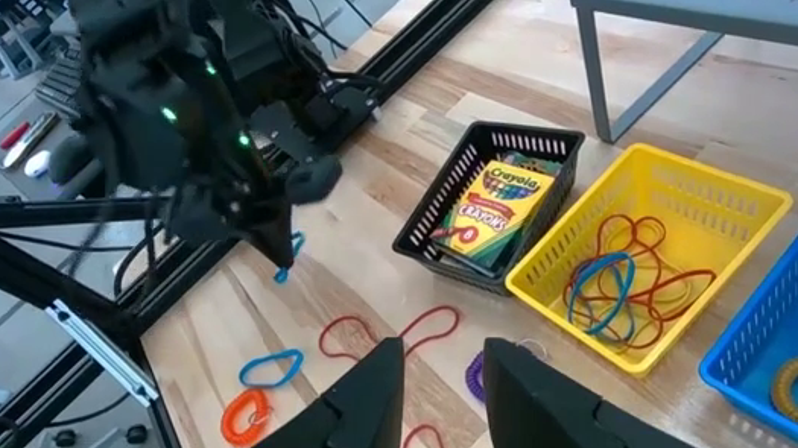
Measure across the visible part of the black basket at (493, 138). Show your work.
Physical size ~ 15.6 cm
Edges: (446, 276), (538, 127)
Apparent size = sqrt((538 - 446)**2 + (276 - 127)**2) = 175 px
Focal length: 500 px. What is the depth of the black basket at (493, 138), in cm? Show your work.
Depth = focal length * physical size / apparent size = 500 * 15.6 / 175 = 44.6 cm
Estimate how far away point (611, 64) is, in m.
0.509
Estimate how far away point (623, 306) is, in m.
0.366
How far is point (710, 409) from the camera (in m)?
0.313
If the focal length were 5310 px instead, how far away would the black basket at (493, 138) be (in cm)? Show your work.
Depth = focal length * physical size / apparent size = 5310 * 15.6 / 175 = 473.3 cm
